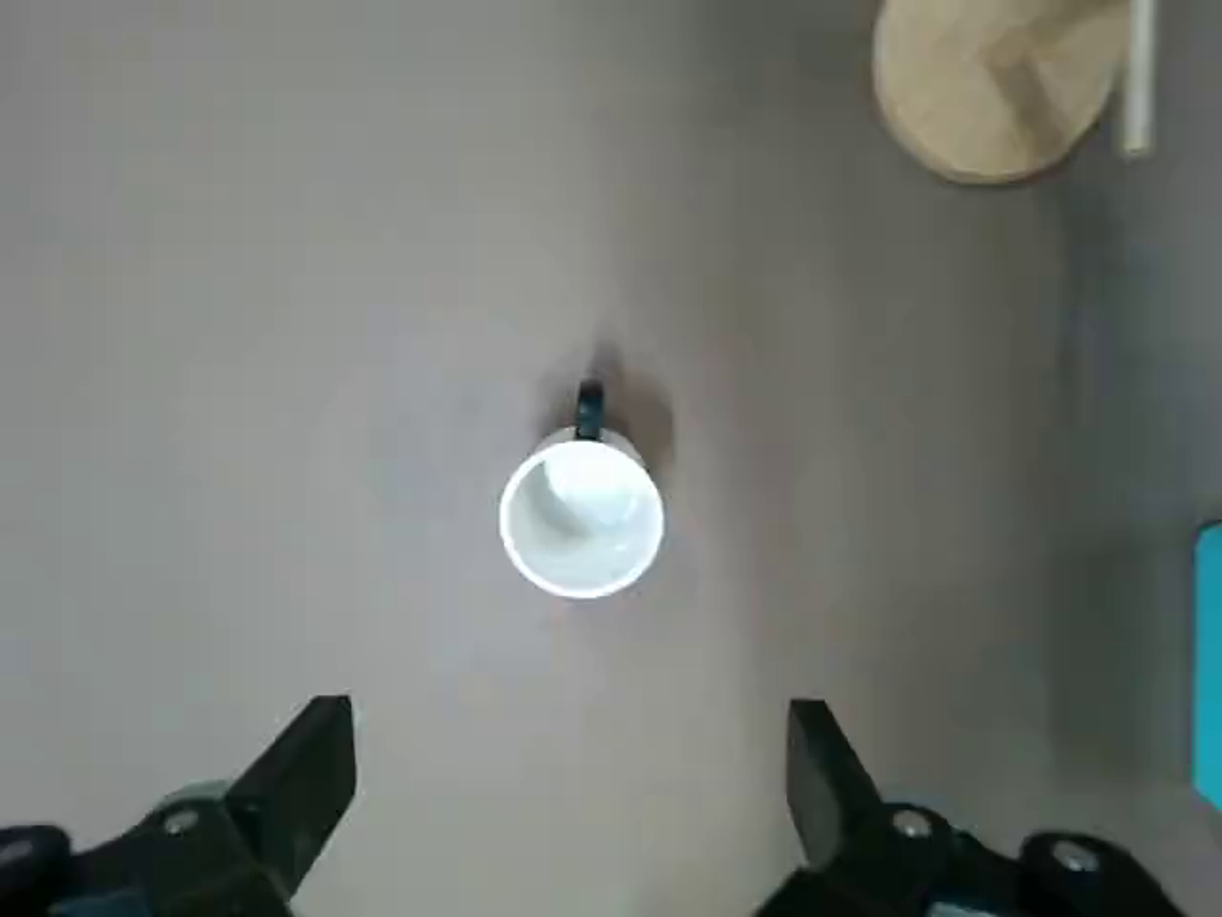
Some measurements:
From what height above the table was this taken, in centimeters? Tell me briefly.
The camera is at 49.9 centimeters.
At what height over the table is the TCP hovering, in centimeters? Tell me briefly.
The tips are 35.8 centimeters up.
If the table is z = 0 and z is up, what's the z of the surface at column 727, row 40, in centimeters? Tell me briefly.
Its height is 0.0 centimeters.
